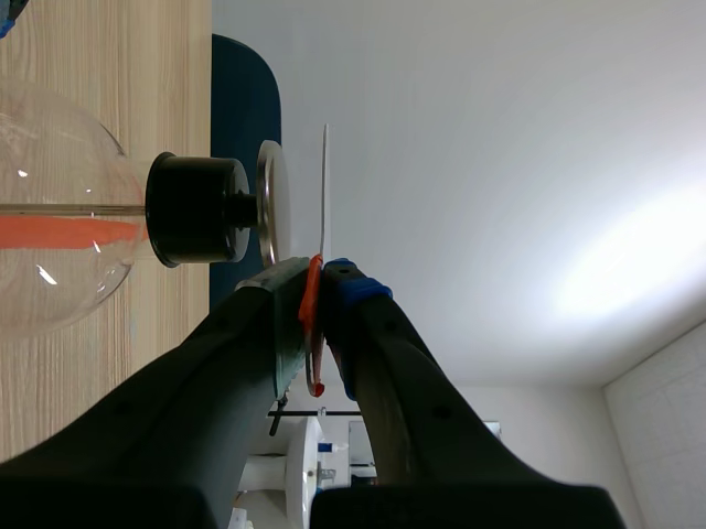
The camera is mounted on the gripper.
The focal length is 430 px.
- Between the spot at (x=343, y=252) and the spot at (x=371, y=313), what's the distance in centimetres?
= 141.8
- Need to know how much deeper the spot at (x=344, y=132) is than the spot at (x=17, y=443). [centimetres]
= 89.8
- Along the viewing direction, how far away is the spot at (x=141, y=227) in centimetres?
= 13.6
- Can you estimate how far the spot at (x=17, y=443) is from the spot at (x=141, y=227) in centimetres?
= 18.3
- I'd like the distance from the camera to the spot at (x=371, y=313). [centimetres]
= 9.5
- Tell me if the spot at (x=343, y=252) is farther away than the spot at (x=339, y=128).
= Yes.
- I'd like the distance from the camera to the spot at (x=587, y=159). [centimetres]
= 118.4
